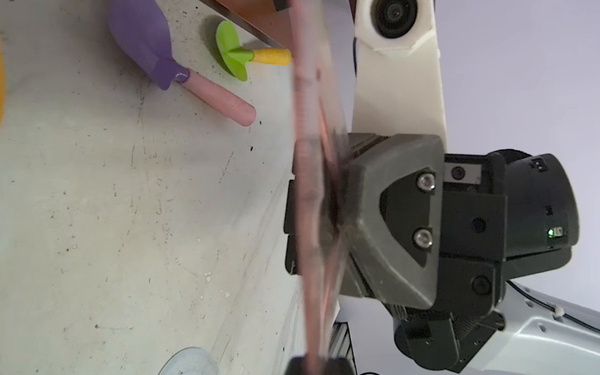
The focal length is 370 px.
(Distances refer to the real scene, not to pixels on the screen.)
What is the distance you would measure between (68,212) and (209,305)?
0.526ft

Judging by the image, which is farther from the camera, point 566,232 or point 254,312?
point 254,312

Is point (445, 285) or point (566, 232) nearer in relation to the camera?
point (445, 285)

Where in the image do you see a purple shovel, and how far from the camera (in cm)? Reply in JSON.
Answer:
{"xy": [142, 28], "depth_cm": 30.7}

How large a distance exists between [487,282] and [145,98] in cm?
28.5

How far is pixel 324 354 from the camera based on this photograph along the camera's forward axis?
0.239ft

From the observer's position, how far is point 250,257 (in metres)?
0.447

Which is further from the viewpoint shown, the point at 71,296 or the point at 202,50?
the point at 202,50

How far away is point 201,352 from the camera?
33.3 cm

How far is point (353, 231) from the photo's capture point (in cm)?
9.5

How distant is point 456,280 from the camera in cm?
15.0

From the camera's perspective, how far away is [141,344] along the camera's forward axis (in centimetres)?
27.5

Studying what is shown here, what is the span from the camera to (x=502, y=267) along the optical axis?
6.03 inches

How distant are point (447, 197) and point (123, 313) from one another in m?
0.225

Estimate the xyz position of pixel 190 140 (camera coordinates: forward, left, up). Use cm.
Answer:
(36.8, 10.6, 4.4)

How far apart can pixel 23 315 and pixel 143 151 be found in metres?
0.136

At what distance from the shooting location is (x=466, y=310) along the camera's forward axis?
0.146 meters

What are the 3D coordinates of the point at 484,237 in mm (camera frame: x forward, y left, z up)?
(155, -80, -20)
